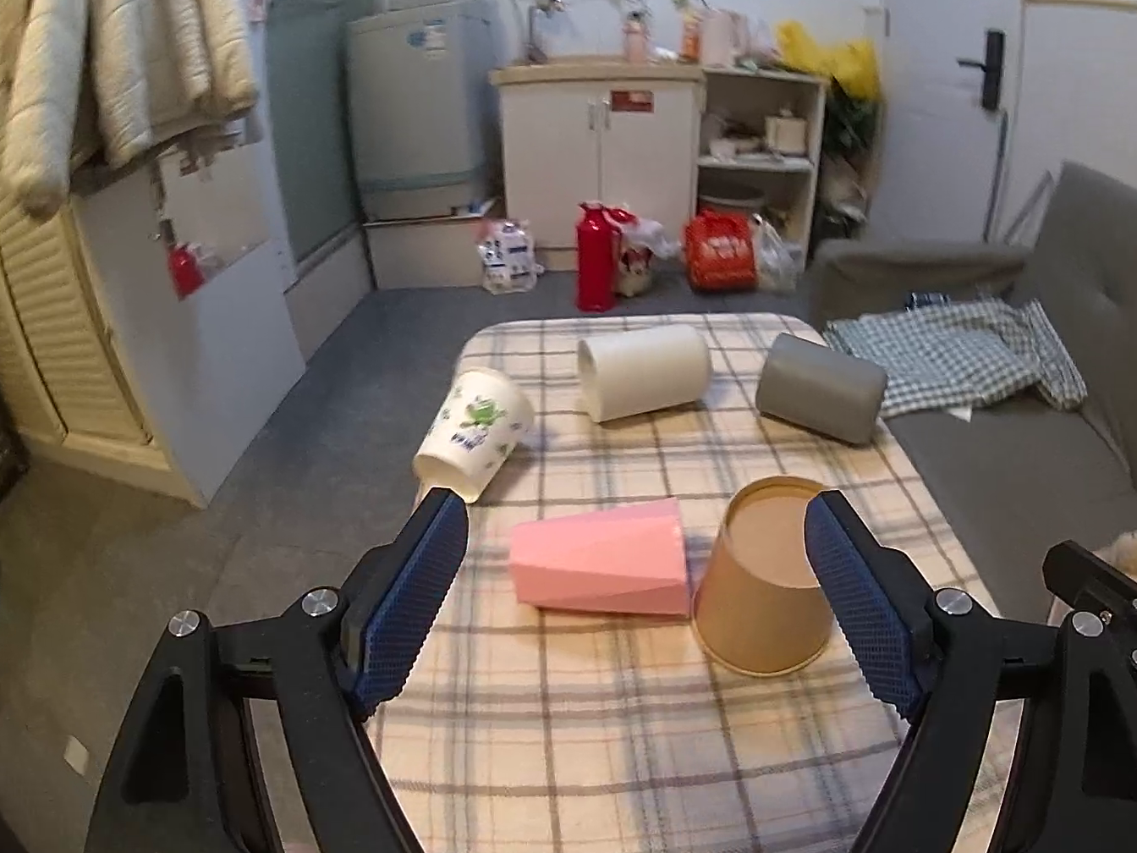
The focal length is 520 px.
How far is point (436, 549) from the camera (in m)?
0.093
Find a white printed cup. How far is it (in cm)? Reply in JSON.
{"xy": [473, 436], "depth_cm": 34.6}
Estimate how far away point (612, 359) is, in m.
0.412
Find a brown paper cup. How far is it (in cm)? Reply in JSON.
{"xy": [765, 592], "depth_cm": 21.8}
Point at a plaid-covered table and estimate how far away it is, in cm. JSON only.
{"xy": [621, 736], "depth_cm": 22.0}
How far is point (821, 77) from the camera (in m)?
1.714
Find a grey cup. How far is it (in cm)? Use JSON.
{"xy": [824, 389], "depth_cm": 40.4}
